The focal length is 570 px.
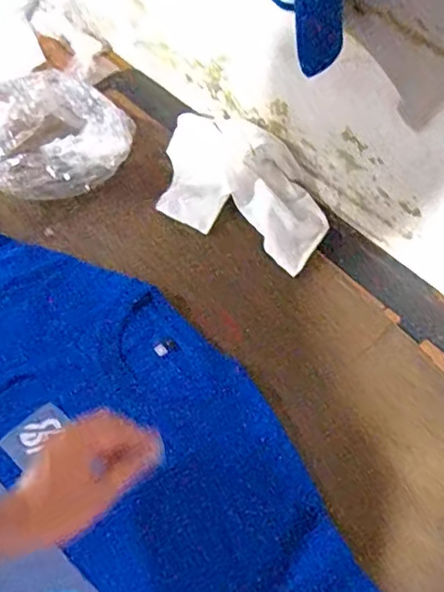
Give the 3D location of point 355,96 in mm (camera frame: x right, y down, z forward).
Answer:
(146, -220, 620)

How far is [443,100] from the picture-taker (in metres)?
0.537

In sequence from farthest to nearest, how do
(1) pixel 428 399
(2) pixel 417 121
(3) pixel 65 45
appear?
1. (3) pixel 65 45
2. (1) pixel 428 399
3. (2) pixel 417 121

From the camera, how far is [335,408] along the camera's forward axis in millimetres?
633

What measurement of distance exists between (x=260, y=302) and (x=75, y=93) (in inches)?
13.62

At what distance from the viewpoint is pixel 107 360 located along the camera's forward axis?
0.645 meters

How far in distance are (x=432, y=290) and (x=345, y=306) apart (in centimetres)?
12.4

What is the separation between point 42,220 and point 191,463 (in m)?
0.363

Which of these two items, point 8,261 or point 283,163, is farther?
point 283,163

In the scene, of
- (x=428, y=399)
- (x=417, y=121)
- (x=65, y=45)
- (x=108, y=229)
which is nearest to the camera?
(x=417, y=121)

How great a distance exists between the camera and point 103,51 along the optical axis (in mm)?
893

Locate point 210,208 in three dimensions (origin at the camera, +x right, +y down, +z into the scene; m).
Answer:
(-0.015, -0.115, 0.742)

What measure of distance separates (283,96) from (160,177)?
19.3cm

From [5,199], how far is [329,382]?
46.4 cm

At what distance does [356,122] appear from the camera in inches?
25.14

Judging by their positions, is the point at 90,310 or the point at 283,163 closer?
the point at 90,310

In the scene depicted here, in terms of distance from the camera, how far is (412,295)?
0.718 meters

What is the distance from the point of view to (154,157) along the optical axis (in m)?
0.778

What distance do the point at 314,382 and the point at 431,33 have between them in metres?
0.375

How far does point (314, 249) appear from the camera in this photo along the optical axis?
2.351ft

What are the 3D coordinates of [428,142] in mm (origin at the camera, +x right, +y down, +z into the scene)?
(210, -156, 570)

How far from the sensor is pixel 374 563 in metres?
0.562

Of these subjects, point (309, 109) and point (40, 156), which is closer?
point (309, 109)
